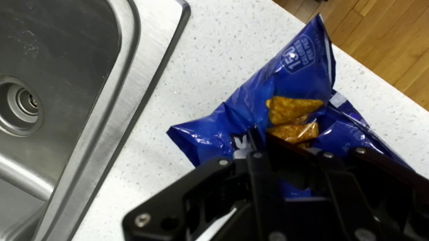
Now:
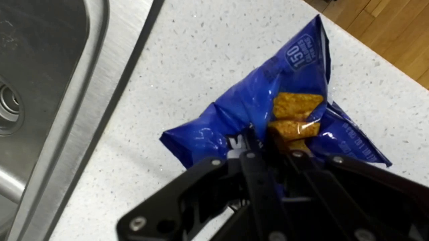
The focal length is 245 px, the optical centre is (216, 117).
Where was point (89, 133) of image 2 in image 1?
[119, 132]
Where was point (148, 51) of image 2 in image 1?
[172, 63]
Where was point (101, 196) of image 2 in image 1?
[128, 187]
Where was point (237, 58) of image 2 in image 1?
[248, 69]
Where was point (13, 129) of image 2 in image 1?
[33, 129]
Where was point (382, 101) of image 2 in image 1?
[366, 102]
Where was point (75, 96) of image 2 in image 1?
[107, 101]
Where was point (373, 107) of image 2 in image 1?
[359, 107]
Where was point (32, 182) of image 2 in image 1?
[65, 176]
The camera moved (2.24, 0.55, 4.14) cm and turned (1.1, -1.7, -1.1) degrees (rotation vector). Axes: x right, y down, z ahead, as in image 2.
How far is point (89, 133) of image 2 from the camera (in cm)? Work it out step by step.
Same point in image 1: (119, 132)
Lens distortion: small
Corrected for the turn = (119, 132) rotated by (-1.1, 1.7, 1.1) degrees = (127, 135)
Disparity in x = 127 − 89 = 38 px
Pixels from centre = 127 − 216 = -89 px
Depth = (focal length × move right − pixels from centre × move ahead) / disparity = (245 × 2.24 − (-89) × 4.14) / 38 = (548.8 − (-368.46)) / 38 = 917.26 / 38 = 24.1 cm
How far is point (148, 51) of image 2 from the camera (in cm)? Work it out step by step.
Same point in image 1: (172, 63)
Lens distortion: small
Corrected for the turn = (172, 63) rotated by (-1.1, 1.7, 1.1) degrees = (181, 67)
Disparity in x = 181 − 148 = 33 px
Pixels from centre = 181 − 216 = -35 px
Depth = (focal length × move right − pixels from centre × move ahead) / disparity = (245 × 2.24 − (-35) × 4.14) / 33 = (548.8 − (-144.9)) / 33 = 693.7 / 33 = 21.0 cm
